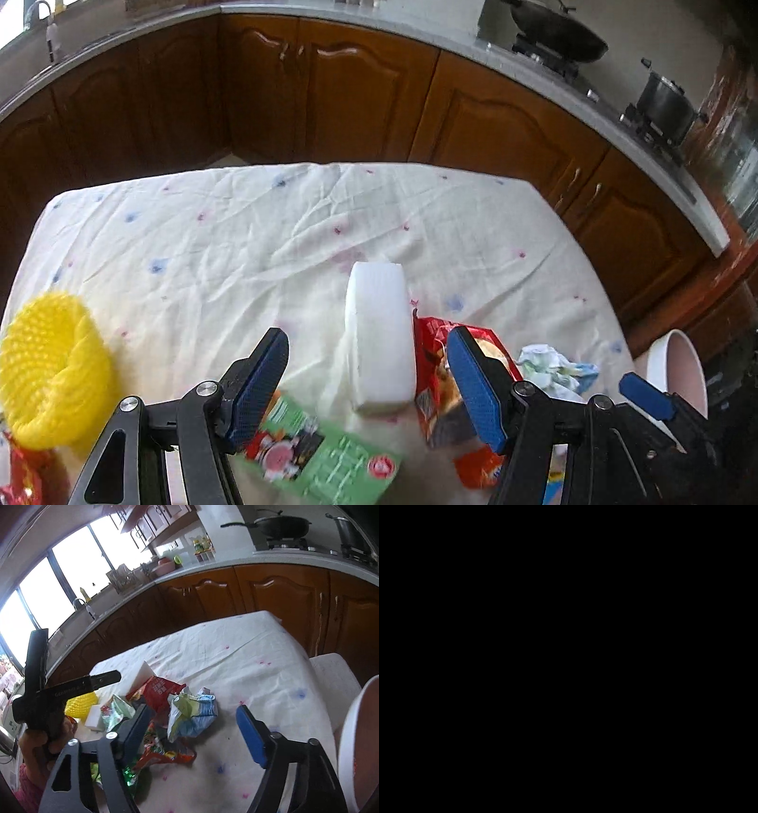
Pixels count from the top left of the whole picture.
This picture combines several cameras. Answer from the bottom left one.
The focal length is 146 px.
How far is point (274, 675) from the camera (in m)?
0.18
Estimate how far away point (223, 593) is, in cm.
74.9
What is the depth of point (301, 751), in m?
0.06
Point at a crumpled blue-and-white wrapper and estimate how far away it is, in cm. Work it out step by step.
Pixel: (193, 711)
Edges: (169, 714), (218, 715)
Apparent size = √((218 - 169)² + (715 - 714)²) = 49 px
Actual size ≈ 5.4 cm
Depth = focal length · actual size / apparent size = 146 · 5.4 / 49 = 16.1 cm
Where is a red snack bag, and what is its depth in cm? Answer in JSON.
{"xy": [163, 692], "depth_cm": 21.0}
